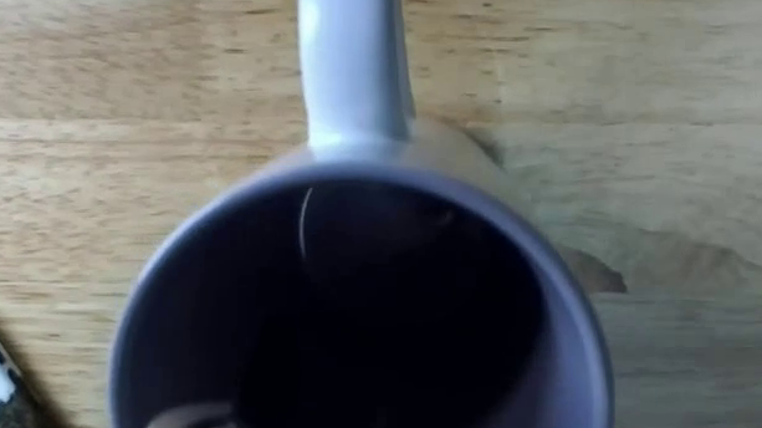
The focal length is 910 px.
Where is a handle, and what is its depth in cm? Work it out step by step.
Location: (348, 31)
Edge pixels: (299, 41), (403, 29)
Span in pixels = √((403 − 299)² + (41 − 29)²) = 105 px
Actual span ≈ 1.9 cm
Depth = focal length × actual span ÷ span in pixels = 910 × 1.9 ÷ 105 = 16.5 cm
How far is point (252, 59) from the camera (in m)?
0.263
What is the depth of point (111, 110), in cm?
27.0
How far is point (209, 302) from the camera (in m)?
0.190
